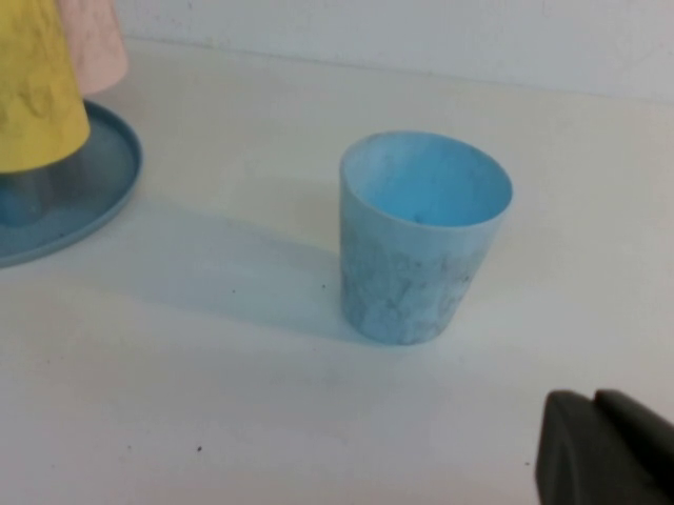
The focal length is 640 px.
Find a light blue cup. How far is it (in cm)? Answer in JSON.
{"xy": [421, 236], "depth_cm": 25.9}
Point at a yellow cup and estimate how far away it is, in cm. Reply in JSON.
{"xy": [32, 95], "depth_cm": 28.9}
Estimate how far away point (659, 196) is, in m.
0.450
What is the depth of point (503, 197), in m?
0.285
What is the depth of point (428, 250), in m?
0.266
